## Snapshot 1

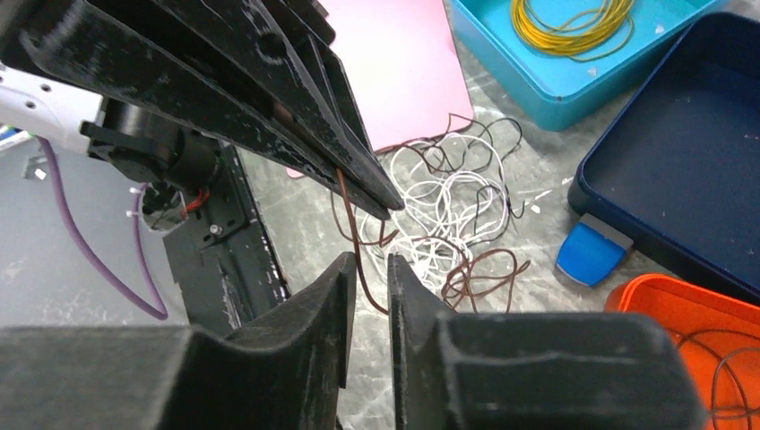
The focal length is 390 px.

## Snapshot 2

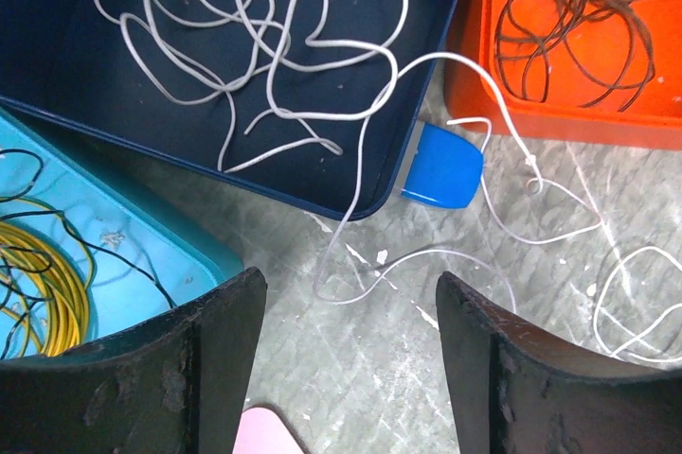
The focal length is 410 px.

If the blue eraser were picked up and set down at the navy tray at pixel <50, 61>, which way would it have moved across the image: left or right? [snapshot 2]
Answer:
left
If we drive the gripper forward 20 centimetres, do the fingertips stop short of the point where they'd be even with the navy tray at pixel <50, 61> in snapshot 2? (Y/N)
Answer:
N
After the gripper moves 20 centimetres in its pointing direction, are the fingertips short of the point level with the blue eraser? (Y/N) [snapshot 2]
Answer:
N
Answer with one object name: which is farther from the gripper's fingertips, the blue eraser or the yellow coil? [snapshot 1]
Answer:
the yellow coil
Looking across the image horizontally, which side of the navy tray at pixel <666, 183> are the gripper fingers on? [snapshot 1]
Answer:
left
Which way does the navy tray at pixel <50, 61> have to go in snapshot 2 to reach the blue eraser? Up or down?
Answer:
down
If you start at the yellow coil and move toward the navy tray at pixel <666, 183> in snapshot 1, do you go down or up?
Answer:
down
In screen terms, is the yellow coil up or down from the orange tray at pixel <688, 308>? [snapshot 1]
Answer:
up
